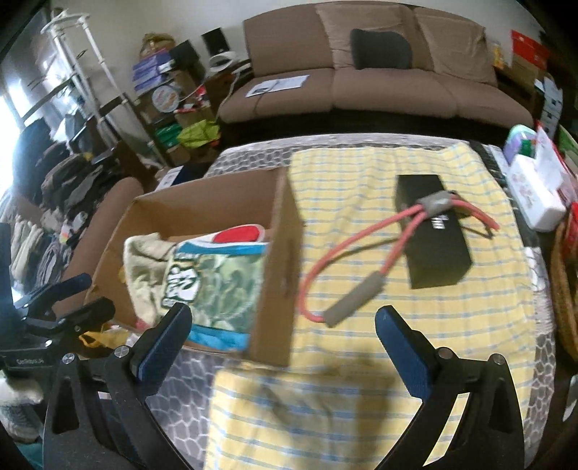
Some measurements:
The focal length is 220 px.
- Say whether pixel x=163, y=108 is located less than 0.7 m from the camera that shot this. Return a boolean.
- false
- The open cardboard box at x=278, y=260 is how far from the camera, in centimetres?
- about 24.6 cm
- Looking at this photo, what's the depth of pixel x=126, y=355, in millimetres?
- about 61 mm
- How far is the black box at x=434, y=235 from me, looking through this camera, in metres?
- about 0.260 m
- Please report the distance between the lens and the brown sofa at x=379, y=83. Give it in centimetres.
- about 79.4 cm
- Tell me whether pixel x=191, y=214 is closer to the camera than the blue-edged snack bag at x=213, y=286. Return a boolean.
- false
